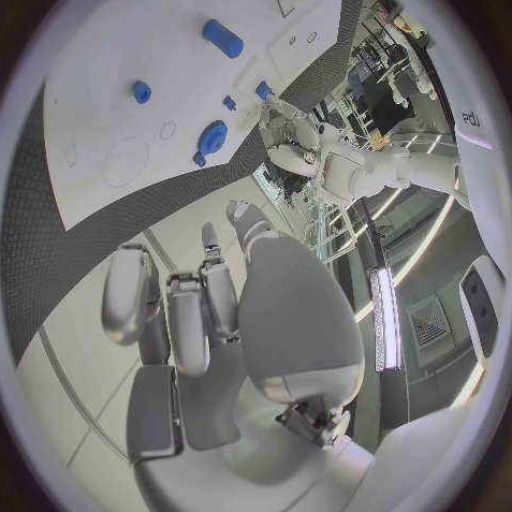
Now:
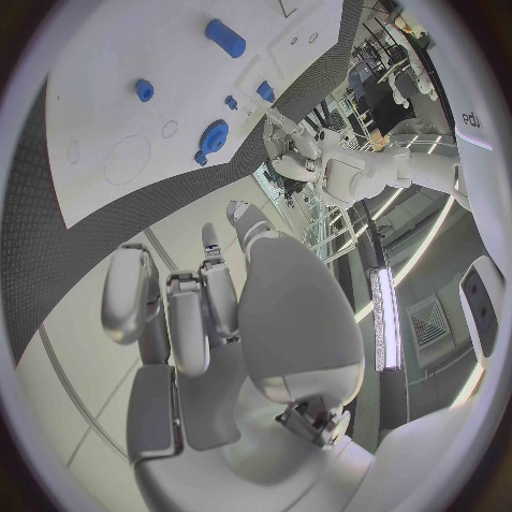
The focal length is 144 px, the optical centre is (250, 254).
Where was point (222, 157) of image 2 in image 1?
[221, 157]
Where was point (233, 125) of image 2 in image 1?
[232, 125]
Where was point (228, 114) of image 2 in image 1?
[226, 115]
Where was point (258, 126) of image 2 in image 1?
[256, 126]
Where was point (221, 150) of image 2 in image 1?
[220, 151]
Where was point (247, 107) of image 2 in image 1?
[246, 108]
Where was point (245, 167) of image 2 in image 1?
[244, 168]
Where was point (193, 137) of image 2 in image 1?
[192, 138]
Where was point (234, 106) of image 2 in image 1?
[233, 107]
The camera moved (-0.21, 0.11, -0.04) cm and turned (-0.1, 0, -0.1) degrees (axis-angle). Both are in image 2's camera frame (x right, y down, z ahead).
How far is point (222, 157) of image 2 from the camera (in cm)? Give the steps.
In image 1: (221, 157)
Lens distortion: too large to triangulate
Depth by eye ≈ 34.1 cm
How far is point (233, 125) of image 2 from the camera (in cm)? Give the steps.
In image 1: (232, 125)
Lens distortion: too large to triangulate
Depth by eye ≈ 25.0 cm
